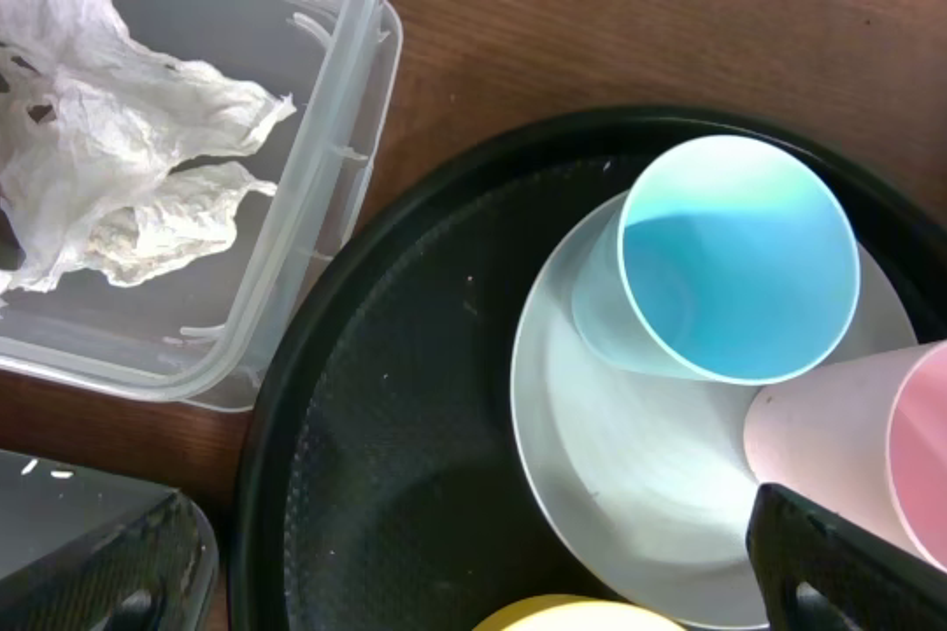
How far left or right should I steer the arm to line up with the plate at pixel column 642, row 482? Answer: right 0.071 m
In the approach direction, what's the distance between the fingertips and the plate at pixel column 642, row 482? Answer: 0.117 m
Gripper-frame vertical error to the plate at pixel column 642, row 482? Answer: down 0.099 m
